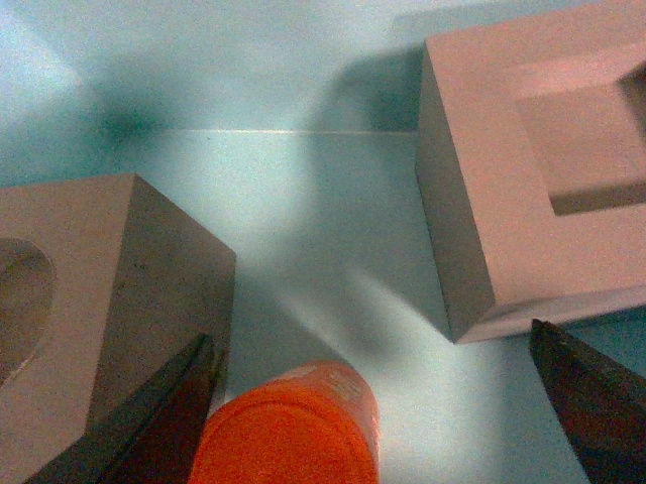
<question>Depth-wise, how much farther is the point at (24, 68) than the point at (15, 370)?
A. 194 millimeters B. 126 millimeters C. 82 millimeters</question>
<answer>C.</answer>
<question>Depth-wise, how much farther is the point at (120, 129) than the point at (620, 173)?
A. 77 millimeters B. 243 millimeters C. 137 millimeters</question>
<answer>C.</answer>
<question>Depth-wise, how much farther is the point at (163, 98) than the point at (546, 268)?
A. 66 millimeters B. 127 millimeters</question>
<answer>B.</answer>
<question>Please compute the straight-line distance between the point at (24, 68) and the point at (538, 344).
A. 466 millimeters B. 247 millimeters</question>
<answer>B.</answer>
